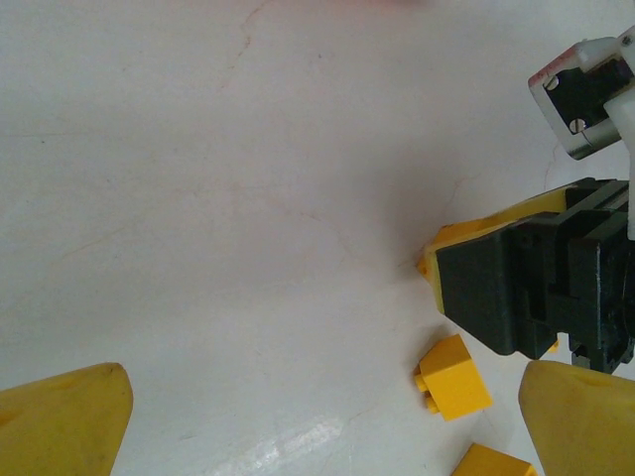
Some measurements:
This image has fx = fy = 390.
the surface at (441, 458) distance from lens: 9.1 in
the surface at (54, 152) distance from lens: 5.9 in
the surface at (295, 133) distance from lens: 8.2 in
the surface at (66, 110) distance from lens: 6.1 in
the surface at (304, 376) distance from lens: 7.6 in
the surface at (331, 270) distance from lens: 8.2 in
